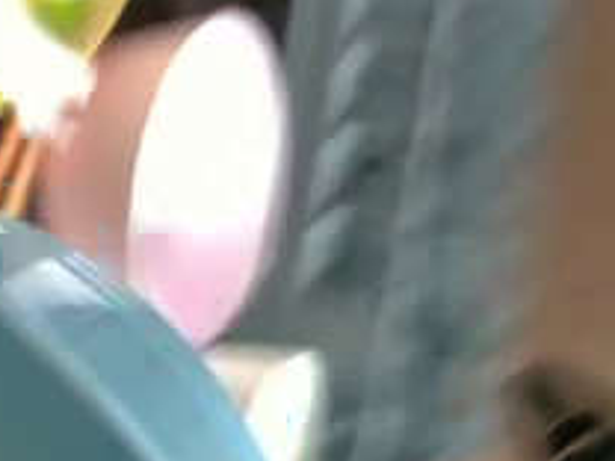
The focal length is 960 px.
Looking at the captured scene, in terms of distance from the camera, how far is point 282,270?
44.4 centimetres

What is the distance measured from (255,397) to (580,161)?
0.791 meters

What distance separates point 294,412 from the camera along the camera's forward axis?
34.4cm

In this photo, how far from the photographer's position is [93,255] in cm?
31.7

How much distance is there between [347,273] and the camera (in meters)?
0.436

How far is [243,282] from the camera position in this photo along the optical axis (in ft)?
1.275

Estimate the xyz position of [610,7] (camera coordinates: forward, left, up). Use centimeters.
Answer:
(104.1, -31.7, 23.0)

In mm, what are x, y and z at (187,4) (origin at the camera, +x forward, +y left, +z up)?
(412, 50, 93)

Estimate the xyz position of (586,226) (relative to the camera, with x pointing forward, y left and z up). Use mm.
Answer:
(1030, -296, 2)

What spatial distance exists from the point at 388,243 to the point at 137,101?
162mm

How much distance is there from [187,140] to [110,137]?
88 mm

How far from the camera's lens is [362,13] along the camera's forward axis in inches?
17.49

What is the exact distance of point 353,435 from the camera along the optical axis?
0.436 meters

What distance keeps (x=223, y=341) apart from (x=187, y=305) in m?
0.085

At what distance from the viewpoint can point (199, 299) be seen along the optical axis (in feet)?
1.220

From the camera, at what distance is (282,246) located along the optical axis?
0.445m
